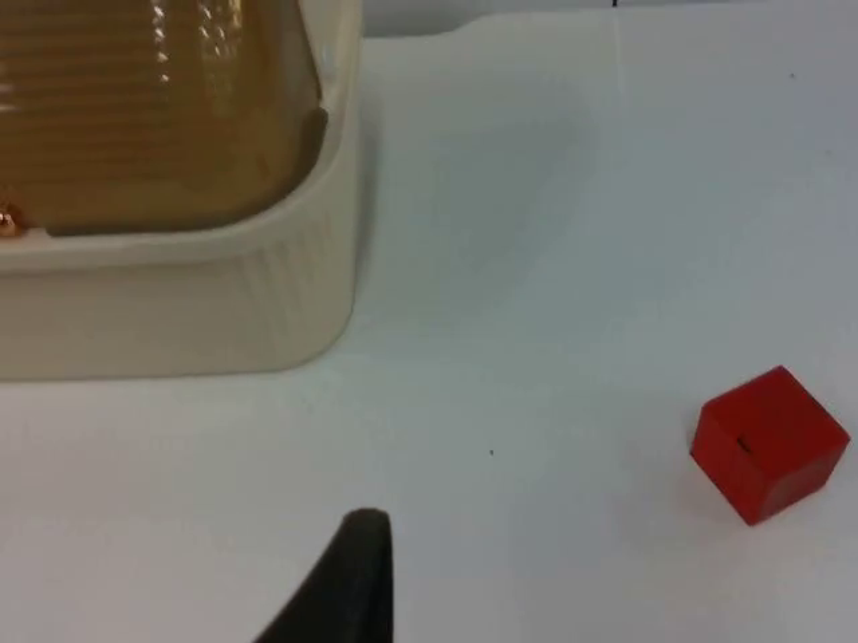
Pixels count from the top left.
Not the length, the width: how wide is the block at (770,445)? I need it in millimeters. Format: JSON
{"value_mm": 65}
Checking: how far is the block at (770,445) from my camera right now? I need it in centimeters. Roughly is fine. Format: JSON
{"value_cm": 39}
